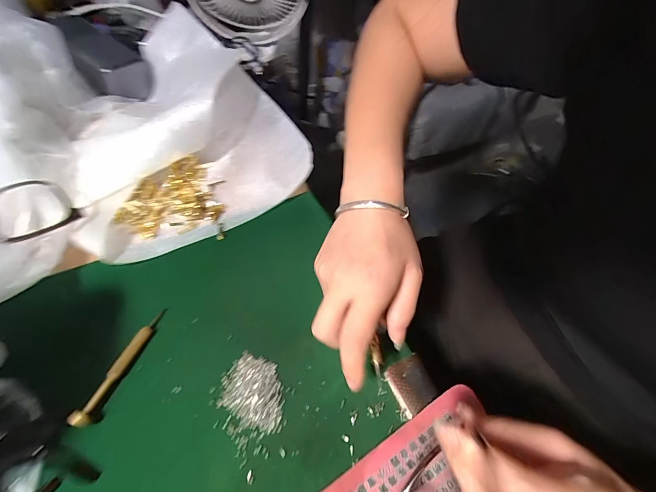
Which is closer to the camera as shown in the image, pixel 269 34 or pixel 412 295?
pixel 412 295

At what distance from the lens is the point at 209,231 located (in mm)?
336

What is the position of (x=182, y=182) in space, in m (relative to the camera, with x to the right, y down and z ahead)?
(-0.156, -0.068, 0.365)

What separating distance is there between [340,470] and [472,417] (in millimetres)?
108

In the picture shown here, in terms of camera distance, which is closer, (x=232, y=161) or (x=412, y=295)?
(x=412, y=295)

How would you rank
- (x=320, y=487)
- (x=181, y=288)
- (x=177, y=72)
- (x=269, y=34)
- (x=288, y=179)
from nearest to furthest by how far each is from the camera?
(x=320, y=487) < (x=181, y=288) < (x=288, y=179) < (x=177, y=72) < (x=269, y=34)

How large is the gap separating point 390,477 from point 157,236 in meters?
0.29

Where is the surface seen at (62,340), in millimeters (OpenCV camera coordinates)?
(-216, 77, 276)

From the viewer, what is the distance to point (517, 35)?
282 mm

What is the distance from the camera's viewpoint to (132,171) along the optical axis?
1.083ft

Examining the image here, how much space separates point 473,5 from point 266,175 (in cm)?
23.2

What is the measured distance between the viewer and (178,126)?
0.32 m

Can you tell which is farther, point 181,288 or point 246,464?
point 181,288

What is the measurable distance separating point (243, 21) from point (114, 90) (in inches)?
8.46

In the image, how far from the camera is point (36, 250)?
0.926 ft

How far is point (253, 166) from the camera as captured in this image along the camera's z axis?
37.2cm

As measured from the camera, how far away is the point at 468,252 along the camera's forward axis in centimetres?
43.8

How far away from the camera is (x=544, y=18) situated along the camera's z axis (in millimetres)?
279

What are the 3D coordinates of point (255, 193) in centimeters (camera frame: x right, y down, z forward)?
(-7.6, -5.5, 35.8)

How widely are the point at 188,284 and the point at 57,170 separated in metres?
0.17

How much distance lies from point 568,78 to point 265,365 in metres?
0.39

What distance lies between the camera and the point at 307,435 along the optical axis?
0.25 meters

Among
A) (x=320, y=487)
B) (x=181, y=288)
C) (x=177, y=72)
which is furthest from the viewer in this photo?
(x=177, y=72)
